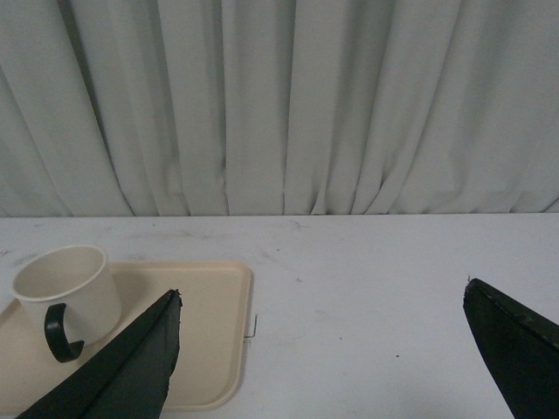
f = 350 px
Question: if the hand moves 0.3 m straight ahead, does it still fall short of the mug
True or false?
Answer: False

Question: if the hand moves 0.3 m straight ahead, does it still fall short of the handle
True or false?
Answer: False

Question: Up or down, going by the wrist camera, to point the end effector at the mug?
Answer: Down

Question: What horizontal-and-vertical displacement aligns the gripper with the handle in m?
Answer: 0.216 m to the left / 0.212 m down

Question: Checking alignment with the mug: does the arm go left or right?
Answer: Left

